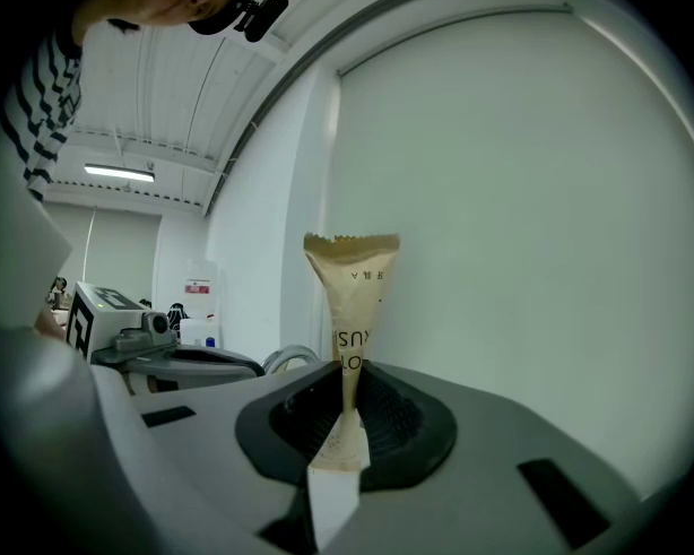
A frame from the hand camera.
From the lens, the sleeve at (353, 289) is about 86mm away.
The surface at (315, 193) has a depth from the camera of 625mm.
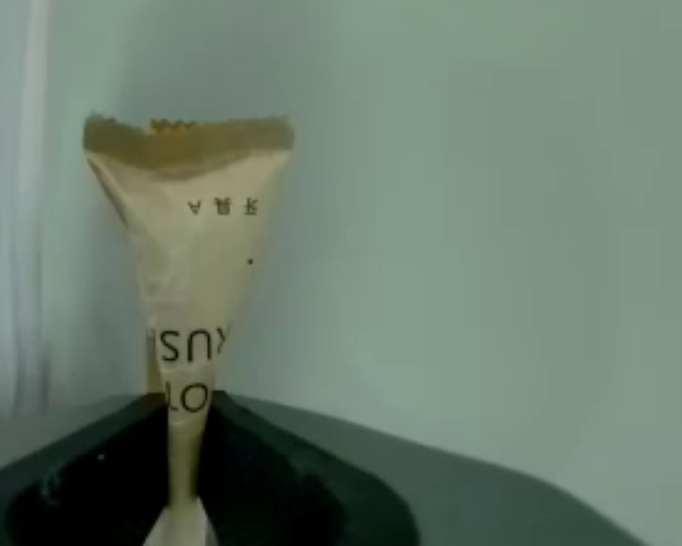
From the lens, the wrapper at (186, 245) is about 79mm away.
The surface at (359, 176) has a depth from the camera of 284mm.
